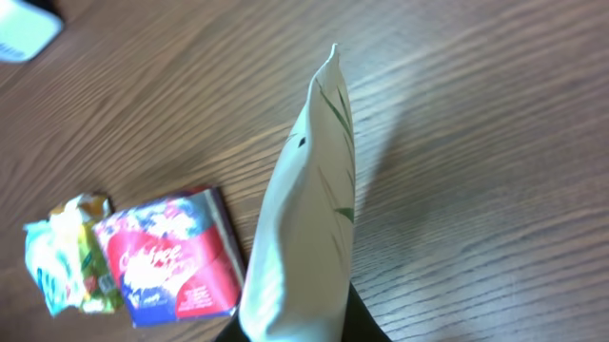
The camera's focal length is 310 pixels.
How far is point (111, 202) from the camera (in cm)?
37.6
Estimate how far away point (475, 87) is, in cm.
24.3
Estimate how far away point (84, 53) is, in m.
0.353
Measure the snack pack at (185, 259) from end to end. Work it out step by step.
Real size ≈ 13.0 cm
Opposite edges: (116, 282), (235, 243)
Size in the image = sqrt((235 - 116)^2 + (282 - 243)^2) = 125 px
